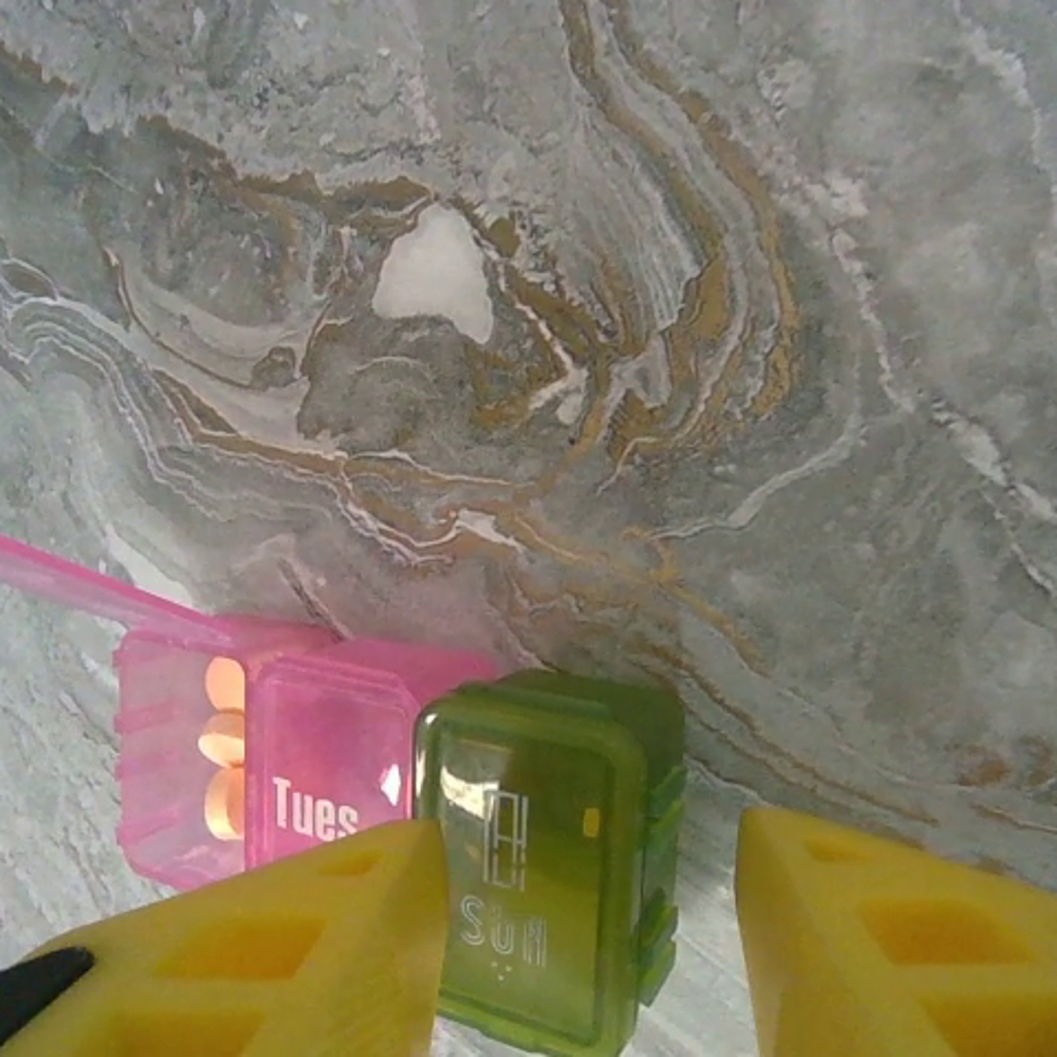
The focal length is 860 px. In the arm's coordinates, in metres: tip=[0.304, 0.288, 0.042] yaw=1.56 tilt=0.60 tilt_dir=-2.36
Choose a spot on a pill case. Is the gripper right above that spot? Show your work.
Pill case: pixel (404, 760)
Spot straight below the gripper: (595, 852)
Offset right in the image ≈ -0.028 m
Offset up in the image ≈ 0.006 m
Image right, in the arm's axes = (cos(yaw), sin(yaw)) = (cos(1.56), sin(1.56)) = (0.011, 1.000)
Image up, in the arm's axes = (-sin(yaw), cos(yaw)) = (-1.000, 0.011)
Move = offset right × image right + offset up × image up = -0.028 × (0.011, 1.000) + 0.006 × (-1.000, 0.011) = (-0.006, -0.028) m
Goal = tip + move = (0.304, 0.288) + (-0.006, -0.028) = (0.298, 0.260) m
Distance to move = √((-0.006)² + (-0.028)²) = 0.029 m
Lined up (within 0.02 m)? 0.029 ≥ 0.02, so no
